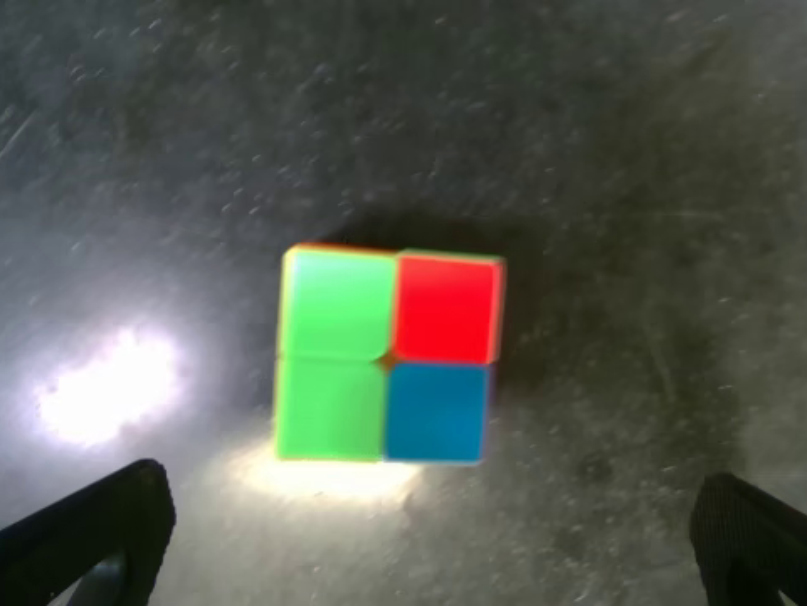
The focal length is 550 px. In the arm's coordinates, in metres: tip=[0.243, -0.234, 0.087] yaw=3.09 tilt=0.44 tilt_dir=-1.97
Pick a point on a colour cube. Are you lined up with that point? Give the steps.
Colour cube: pixel (389, 313)
Going straight down, the gripper lands at: (413, 426)
Gap right in the image ≈ -0.006 m
Gap up in the image ≈ 0.027 m
Image right, in the arm's axes = (cos(yaw), sin(yaw)) = (cos(3.09), sin(3.09)) = (-0.999, 0.052)
Image up, in the arm's axes = (-sin(yaw), cos(yaw)) = (-0.052, -0.999)
Move = gap right * image right + gap up * image up = -0.006 * (-0.999, 0.052) + 0.027 * (-0.052, -0.999) = (0.005, -0.027) m
Target = tip + move = (0.243, -0.234) + (0.005, -0.027) = (0.248, -0.261) m
Length of the move = sqrt(0.005^2 + (-0.027)^2) = 0.027 m
Lined up (within 0.02 m)? 0.027 >= 0.02, so no
